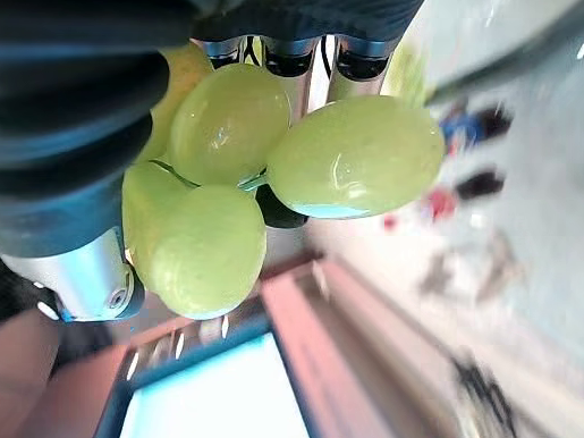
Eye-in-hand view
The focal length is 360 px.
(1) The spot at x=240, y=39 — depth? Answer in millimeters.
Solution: around 109 millimeters
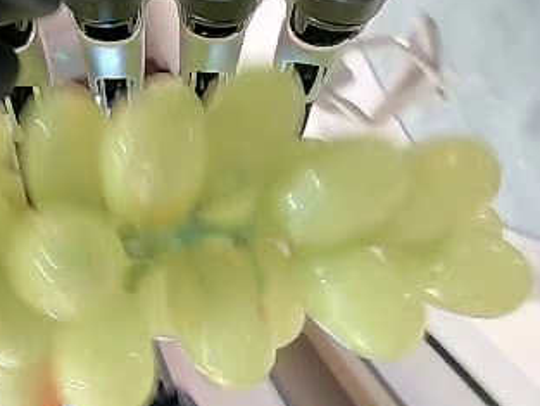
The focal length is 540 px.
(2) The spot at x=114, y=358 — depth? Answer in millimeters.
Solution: around 94 millimeters
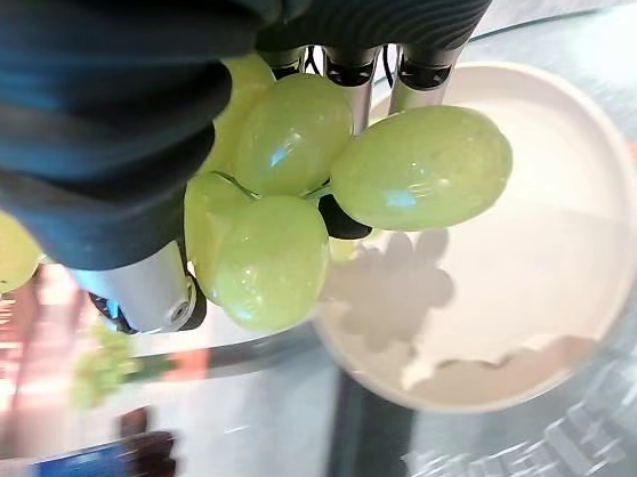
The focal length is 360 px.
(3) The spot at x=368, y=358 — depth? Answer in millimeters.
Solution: around 195 millimeters
